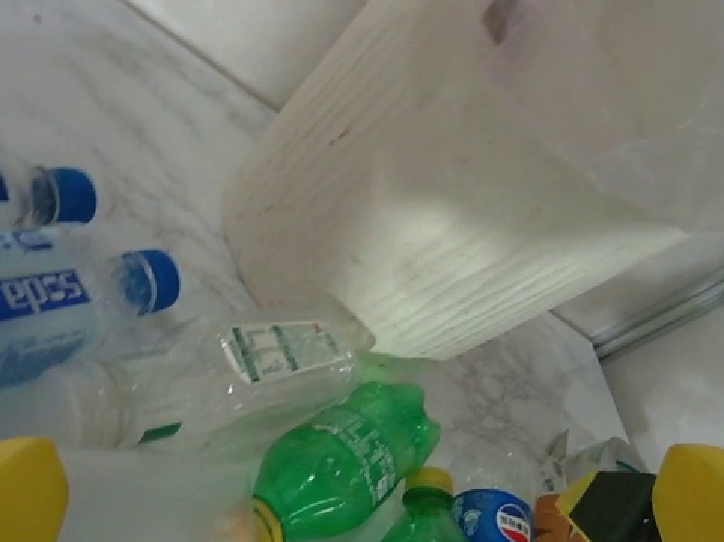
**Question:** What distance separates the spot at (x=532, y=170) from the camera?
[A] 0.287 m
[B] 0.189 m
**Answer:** A

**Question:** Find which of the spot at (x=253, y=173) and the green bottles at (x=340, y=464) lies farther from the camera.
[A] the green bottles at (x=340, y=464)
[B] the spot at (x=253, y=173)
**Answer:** B

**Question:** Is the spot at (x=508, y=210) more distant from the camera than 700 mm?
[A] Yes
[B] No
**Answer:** B

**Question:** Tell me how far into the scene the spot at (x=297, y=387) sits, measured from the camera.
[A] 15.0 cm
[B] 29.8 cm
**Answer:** B

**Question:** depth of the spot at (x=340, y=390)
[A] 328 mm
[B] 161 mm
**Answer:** A

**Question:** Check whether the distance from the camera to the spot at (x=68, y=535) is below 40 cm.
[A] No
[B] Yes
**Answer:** B

